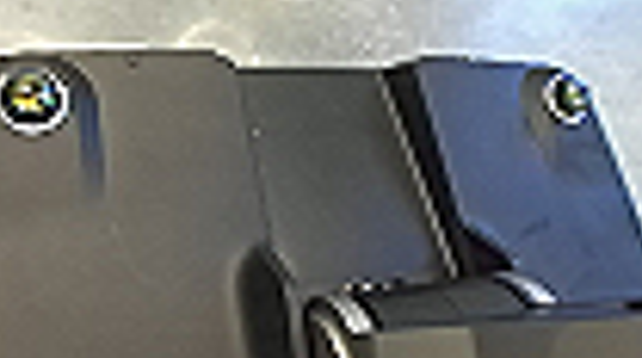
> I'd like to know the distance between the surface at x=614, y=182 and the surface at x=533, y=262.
160 mm
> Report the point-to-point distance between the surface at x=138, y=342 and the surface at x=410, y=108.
361 mm
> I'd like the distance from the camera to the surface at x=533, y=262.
554 mm
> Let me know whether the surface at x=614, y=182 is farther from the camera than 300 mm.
yes
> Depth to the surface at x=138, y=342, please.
394 mm
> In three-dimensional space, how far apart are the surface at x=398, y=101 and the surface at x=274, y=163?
165 mm
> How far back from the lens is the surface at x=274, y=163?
532 mm
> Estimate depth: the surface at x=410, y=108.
599 mm
